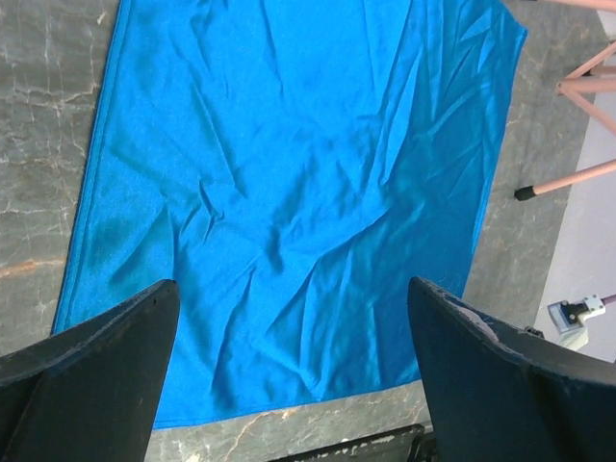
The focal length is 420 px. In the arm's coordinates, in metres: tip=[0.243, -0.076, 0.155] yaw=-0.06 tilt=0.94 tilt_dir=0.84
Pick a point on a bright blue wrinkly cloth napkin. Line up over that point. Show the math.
Bright blue wrinkly cloth napkin: at (299, 125)
Going straight down, the gripper lands at: (140, 227)
Offset right in the image: about 0.130 m
Offset up in the image: about 0.066 m
Image right, in the arm's axes = (cos(yaw), sin(yaw)) = (cos(-0.06), sin(-0.06)) = (0.998, -0.060)
Image up, in the arm's axes = (-sin(yaw), cos(yaw)) = (0.060, 0.998)
Move = offset right * image right + offset up * image up = 0.130 * (0.998, -0.060) + 0.066 * (0.060, 0.998) = (0.134, 0.058) m
Goal = tip + move = (0.243, -0.076) + (0.134, 0.058) = (0.377, -0.018) m
Length of the move = sqrt(0.134^2 + 0.058^2) = 0.146 m
Lined up to begin with (within 0.02 m)? 0.146 >= 0.02, so no
